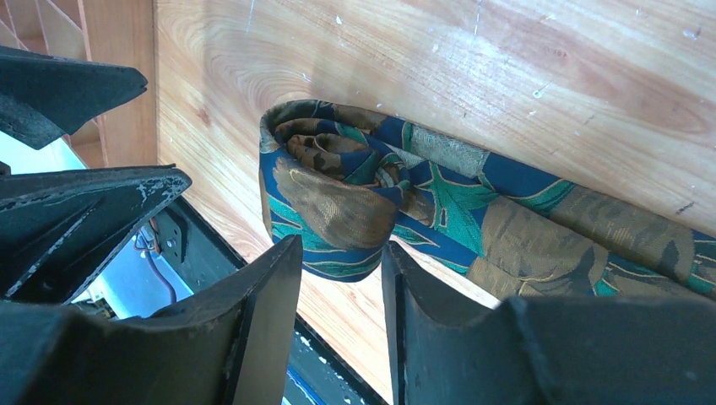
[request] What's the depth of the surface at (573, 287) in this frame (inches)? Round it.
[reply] 6 inches.
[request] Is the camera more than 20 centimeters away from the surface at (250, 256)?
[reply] Yes.
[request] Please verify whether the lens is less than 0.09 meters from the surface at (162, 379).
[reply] Yes.
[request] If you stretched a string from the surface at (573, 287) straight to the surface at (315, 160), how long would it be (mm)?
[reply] 122 millimeters.
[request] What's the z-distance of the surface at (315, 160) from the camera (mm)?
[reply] 163 millimeters.
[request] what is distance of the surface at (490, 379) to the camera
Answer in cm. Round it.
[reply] 4 centimeters.
